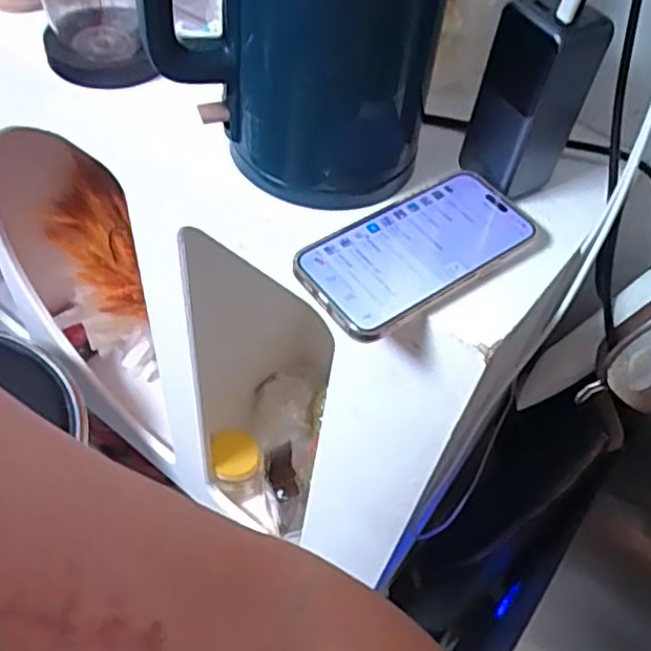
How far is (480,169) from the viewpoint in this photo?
0.505 metres

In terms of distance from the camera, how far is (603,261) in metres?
0.524

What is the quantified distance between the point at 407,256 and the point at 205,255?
202 mm

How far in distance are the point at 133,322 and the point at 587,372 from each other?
648 mm

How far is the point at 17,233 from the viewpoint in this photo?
0.986m

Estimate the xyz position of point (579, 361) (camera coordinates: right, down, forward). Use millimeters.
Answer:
(222, 32, 596)

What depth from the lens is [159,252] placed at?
0.895m

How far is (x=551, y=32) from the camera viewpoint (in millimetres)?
405

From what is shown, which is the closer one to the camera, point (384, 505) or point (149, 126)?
point (384, 505)

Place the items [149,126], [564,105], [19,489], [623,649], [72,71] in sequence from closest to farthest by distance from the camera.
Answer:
[19,489]
[564,105]
[72,71]
[149,126]
[623,649]

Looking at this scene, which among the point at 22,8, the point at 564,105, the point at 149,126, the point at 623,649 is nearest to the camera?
the point at 564,105

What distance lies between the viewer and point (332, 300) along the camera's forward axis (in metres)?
0.416

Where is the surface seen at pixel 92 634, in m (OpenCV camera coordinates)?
(-0.074, 0.098, 0.216)

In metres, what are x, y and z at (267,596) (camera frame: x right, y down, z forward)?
(-0.023, 0.105, 0.263)

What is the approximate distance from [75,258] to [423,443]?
0.691m

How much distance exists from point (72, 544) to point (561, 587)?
76.0 cm

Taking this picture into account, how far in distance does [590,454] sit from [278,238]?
0.475 m

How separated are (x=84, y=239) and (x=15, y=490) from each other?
2.799ft

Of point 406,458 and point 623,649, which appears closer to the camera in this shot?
point 406,458

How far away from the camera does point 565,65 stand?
41.4cm

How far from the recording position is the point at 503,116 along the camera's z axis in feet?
1.533

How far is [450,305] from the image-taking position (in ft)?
1.435

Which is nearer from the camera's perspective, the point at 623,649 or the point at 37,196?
the point at 623,649
